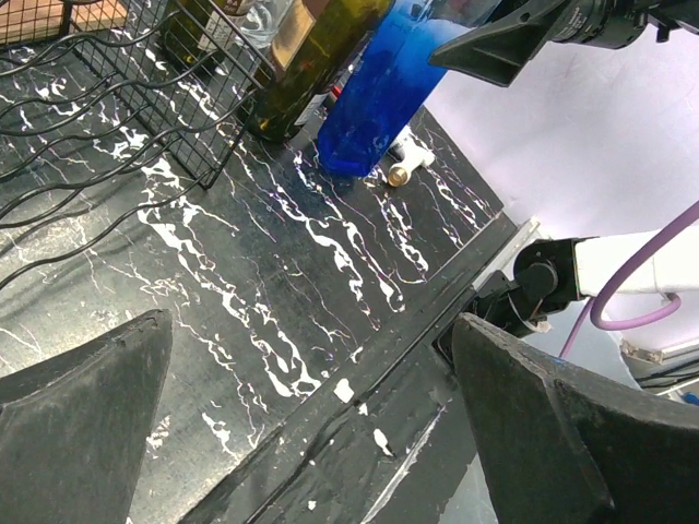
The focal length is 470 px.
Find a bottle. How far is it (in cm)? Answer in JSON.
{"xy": [328, 26], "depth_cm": 41.2}
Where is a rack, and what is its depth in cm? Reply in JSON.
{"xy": [15, 86], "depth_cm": 38.5}
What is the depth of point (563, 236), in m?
0.755
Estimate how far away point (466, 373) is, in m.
0.138
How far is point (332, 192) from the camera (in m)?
0.540
